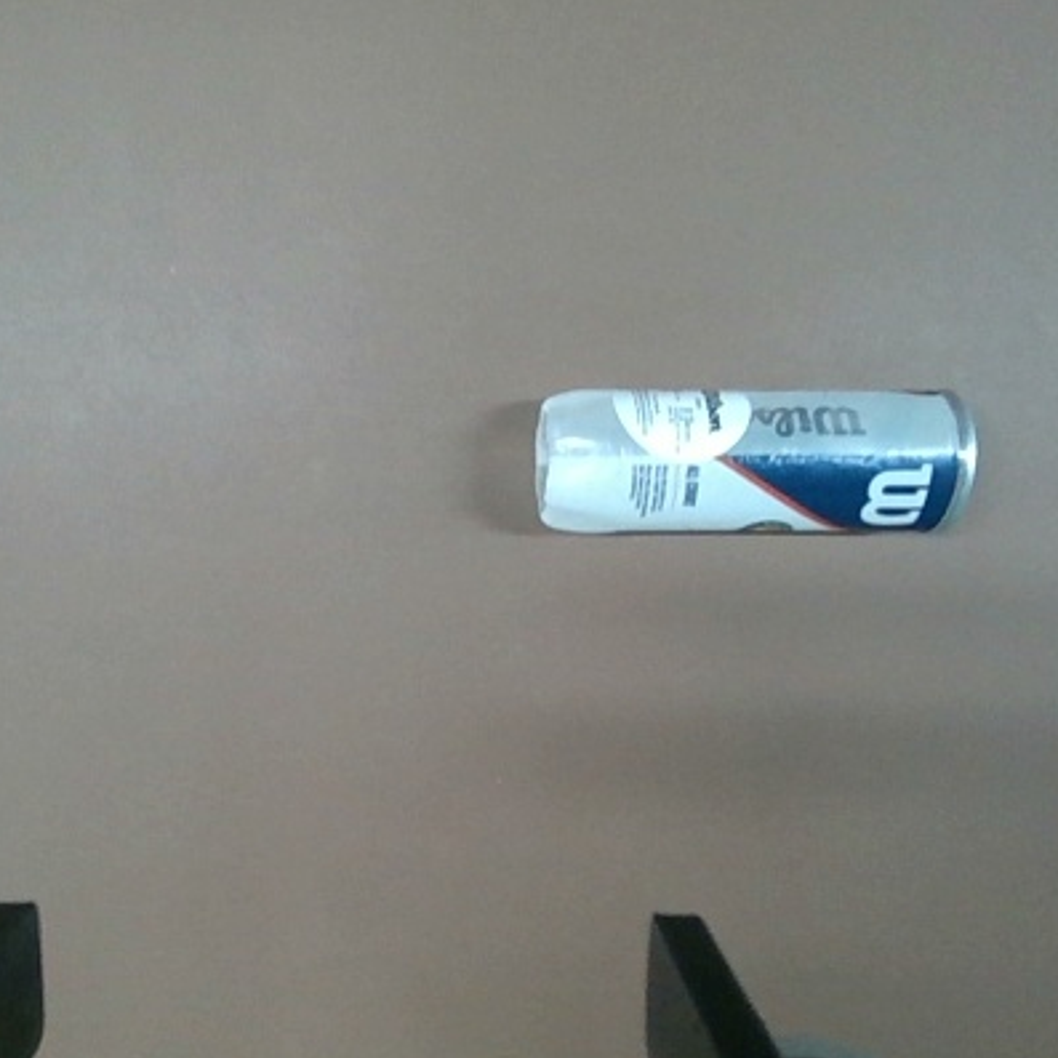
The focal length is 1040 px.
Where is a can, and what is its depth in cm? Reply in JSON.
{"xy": [630, 457], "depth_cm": 51.5}
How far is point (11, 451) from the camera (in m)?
0.60
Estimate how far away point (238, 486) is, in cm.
59.6
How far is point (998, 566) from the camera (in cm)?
59.0
